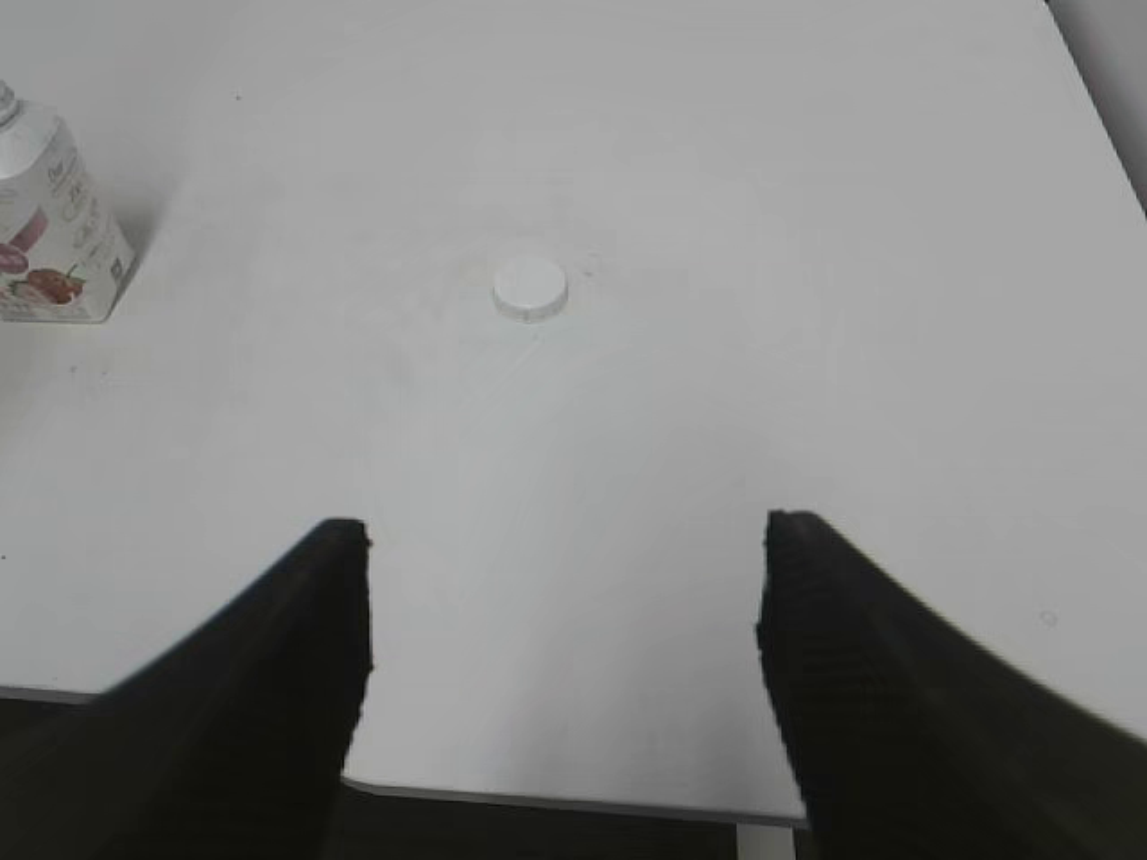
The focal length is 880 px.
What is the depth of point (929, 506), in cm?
38.9
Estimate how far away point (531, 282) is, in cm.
46.9
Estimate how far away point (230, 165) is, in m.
0.530
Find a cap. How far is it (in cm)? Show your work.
Pixel: (529, 289)
Endpoints: (491, 285), (569, 285)
Size in the image = 569 - 491 = 78 px
Real size: about 4.1 cm
Depth = focal length * real size / size in the image = 880 * 4.1 / 78 = 46.3 cm
